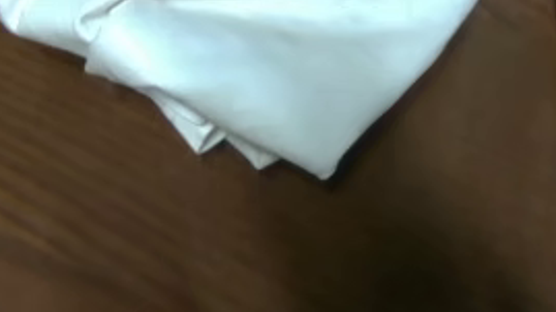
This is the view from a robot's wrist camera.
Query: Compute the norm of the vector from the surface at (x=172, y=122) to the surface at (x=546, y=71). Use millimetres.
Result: The distance is about 159 mm.
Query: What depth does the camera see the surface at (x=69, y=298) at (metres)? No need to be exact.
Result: The depth is 0.21 m.
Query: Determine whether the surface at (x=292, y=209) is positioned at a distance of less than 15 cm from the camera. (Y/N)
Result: N
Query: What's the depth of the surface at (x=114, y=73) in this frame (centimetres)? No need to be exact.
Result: Depth: 21 cm.
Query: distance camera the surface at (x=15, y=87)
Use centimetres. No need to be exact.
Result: Close to 25 cm.
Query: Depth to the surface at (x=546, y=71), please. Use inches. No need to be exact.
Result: Somewhere near 11 in.
